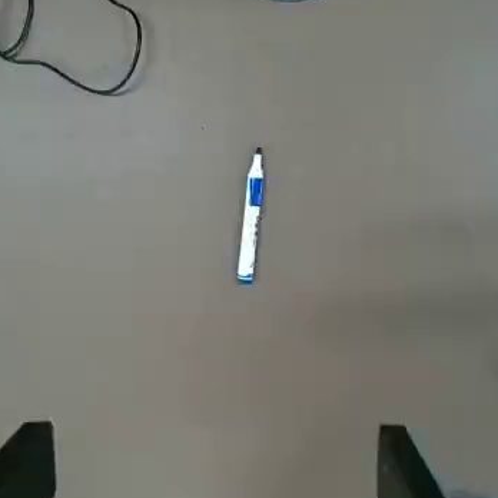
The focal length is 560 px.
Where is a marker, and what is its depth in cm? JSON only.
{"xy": [256, 176], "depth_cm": 55.5}
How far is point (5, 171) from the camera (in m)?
0.573
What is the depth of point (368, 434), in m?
0.593
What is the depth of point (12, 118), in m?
0.565
